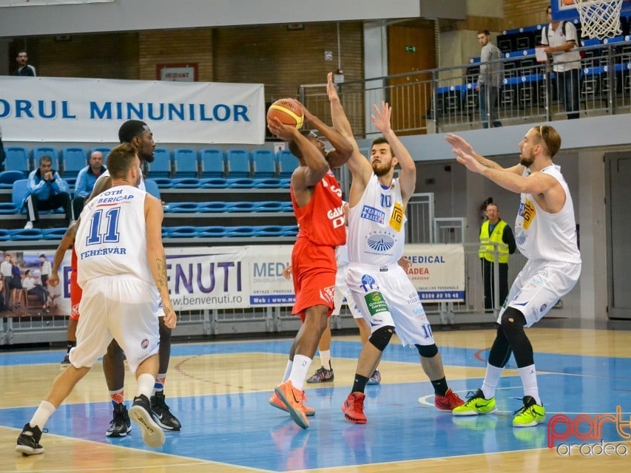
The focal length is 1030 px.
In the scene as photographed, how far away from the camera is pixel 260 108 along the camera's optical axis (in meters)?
22.0

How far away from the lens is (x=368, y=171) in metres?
8.55

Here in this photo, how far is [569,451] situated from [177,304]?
426 inches

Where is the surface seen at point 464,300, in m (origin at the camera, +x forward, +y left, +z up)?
(18.74, -2.70, -1.16)

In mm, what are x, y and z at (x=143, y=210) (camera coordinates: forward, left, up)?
(7070, 1177, 180)

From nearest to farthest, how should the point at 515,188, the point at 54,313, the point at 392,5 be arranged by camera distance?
the point at 515,188, the point at 54,313, the point at 392,5

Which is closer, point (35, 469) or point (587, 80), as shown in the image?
point (35, 469)

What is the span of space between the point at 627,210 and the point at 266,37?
979 centimetres

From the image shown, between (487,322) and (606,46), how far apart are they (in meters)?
5.39

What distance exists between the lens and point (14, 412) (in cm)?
919

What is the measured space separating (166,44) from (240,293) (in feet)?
33.3

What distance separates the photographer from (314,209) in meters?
8.20

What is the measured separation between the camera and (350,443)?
710 cm

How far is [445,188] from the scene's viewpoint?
23.9 meters

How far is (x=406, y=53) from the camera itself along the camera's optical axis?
2603 cm

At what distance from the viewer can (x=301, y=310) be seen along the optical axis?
8.17 m

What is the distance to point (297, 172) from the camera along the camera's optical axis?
317 inches

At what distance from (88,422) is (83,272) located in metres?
1.94

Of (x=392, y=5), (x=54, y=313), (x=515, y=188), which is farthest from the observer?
(x=392, y=5)

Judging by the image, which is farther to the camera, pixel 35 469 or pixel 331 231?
pixel 331 231

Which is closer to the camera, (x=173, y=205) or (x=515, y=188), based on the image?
(x=515, y=188)

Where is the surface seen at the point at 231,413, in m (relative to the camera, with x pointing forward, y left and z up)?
(8.80, 0.71, -1.51)

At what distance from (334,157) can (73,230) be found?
4.38 m
